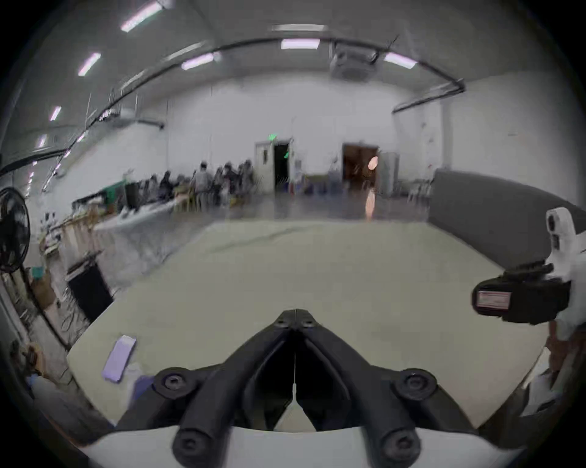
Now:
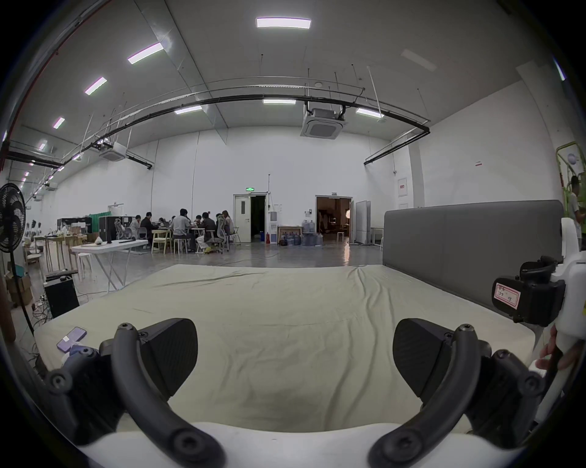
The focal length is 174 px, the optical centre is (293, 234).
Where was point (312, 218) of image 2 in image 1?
[337, 166]
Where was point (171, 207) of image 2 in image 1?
[189, 162]
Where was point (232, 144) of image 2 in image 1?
[249, 92]
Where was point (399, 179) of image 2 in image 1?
[428, 132]
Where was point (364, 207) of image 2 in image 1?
[392, 159]
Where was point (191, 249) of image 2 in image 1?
[215, 203]
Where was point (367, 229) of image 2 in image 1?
[394, 181]
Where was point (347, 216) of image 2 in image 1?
[370, 165]
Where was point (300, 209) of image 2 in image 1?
[326, 156]
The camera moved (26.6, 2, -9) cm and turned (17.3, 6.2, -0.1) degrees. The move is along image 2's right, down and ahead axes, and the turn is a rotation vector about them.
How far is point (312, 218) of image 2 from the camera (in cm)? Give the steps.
In image 1: (337, 166)
Lens distortion: small
Corrected for the turn = (337, 166) rotated by (-17.3, -6.2, 0.1) degrees = (315, 223)
Shift in y = 223 - 218 = 5 px, too small to triangulate
Estimated depth ≈ 726.8 cm
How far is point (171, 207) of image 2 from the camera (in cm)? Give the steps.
In image 1: (189, 162)
Lens distortion: too large to triangulate
Estimated depth ≈ 663.0 cm
